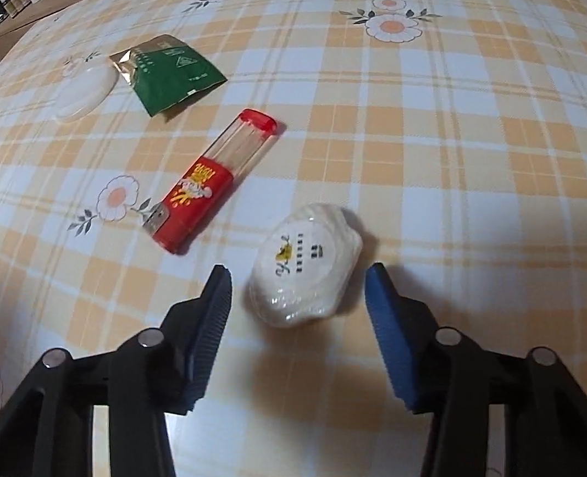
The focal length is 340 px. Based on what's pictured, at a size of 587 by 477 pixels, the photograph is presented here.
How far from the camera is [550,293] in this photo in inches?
4.39

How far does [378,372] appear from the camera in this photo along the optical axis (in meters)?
0.117

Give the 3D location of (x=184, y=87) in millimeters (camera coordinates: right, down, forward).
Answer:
(-69, -92, 188)

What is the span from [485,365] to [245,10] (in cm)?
28.8

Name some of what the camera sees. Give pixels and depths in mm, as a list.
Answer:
- white shell-shaped packet (307,267): 122 mm
- table (491,102): 153 mm

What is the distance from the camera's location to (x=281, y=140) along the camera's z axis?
167 mm

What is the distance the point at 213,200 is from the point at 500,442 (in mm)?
162

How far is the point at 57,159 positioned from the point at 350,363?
235 millimetres

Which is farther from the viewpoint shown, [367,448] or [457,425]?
[367,448]

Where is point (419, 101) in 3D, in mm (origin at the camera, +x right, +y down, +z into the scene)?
(68, -72, 162)

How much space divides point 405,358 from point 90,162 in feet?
0.694

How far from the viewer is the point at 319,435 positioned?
0.365 feet

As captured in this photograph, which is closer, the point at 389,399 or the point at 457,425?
the point at 457,425

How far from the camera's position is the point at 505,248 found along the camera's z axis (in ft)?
0.407

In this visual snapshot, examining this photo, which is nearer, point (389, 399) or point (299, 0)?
point (389, 399)

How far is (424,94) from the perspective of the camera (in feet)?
0.535

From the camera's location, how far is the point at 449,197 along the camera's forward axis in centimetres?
13.8

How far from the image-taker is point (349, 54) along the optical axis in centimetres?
18.6
